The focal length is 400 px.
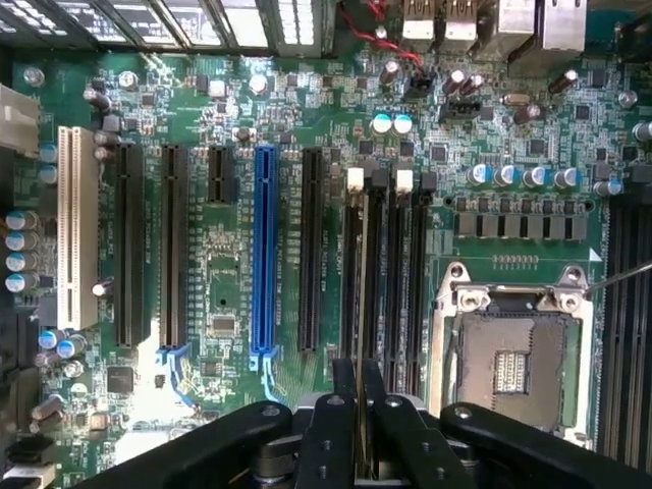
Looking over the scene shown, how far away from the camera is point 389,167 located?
0.600ft

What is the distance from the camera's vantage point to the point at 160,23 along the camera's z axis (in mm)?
157

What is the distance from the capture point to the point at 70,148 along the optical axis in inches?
6.53

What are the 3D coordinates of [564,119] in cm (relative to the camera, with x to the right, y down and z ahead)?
(11.1, -6.0, 18.4)

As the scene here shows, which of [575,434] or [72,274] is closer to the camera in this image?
[72,274]

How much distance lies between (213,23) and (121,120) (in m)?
0.062

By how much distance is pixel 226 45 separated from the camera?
0.173 metres

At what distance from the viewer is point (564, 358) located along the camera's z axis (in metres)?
0.188

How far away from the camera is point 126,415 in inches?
7.33

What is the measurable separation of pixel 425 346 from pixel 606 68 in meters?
0.154

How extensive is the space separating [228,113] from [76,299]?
0.342 feet

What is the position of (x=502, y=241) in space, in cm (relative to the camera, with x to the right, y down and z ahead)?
(8.2, -0.3, 18.6)

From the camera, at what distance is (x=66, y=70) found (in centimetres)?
17.9

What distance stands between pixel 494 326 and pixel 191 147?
0.532 feet

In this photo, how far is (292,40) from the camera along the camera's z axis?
0.165 metres

